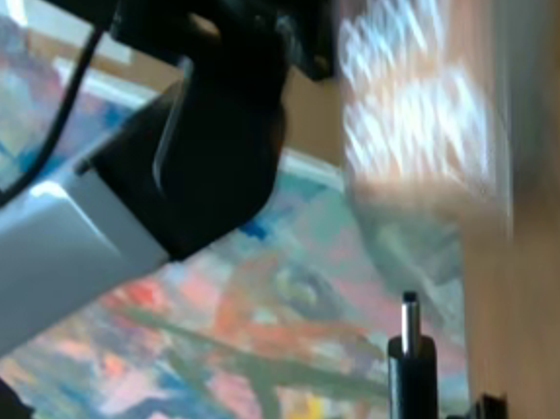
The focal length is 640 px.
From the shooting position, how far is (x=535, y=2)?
0.245 feet

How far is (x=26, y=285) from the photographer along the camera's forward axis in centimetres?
28.4

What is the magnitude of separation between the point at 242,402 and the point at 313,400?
0.478 ft

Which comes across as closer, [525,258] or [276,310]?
[525,258]

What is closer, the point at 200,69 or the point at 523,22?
the point at 523,22

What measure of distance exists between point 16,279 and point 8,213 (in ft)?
0.095

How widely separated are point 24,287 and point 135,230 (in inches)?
2.25

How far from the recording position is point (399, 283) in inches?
39.76

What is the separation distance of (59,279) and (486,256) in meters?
0.559

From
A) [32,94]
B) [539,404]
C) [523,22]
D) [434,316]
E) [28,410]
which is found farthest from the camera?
[434,316]

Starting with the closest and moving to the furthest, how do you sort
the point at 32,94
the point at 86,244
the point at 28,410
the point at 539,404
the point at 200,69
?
the point at 200,69 < the point at 86,244 < the point at 28,410 < the point at 539,404 < the point at 32,94

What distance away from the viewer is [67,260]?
276mm

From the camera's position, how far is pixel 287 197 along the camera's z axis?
3.099 ft

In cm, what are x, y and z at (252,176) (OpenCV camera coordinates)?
(-0.9, -1.3, 25.3)

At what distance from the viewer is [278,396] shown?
1261mm

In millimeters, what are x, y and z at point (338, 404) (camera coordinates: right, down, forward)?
(118, 388, 1245)

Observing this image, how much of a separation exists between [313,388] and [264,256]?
0.353m

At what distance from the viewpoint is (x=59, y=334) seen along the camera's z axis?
4.094 ft

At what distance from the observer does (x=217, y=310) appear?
44.37 inches

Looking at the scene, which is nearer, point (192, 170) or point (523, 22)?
point (523, 22)

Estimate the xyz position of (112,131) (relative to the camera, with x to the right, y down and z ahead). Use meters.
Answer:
(-0.064, -0.030, 0.267)

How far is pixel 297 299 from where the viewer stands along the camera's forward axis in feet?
3.523

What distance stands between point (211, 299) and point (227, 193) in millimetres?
874
